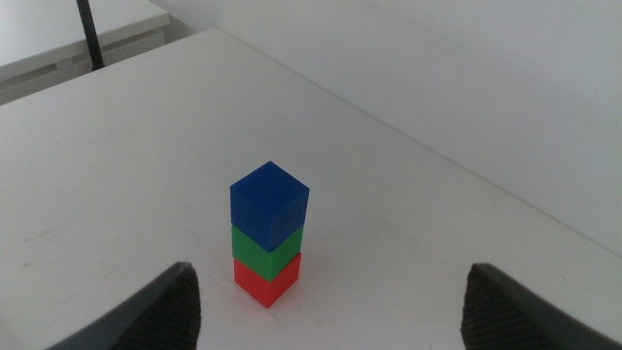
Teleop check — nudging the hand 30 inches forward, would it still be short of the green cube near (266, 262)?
No
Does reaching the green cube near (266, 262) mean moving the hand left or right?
Left
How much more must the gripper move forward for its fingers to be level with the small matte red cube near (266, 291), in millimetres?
Approx. 283 millimetres
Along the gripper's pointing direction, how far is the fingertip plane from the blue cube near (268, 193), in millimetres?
Approx. 249 millimetres
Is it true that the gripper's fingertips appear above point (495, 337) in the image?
Yes
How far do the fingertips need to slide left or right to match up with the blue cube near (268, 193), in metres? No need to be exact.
Left by 0.04 metres
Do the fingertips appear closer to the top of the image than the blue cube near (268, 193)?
No
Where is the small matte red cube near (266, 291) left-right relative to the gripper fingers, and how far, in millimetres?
Left by 54 millimetres
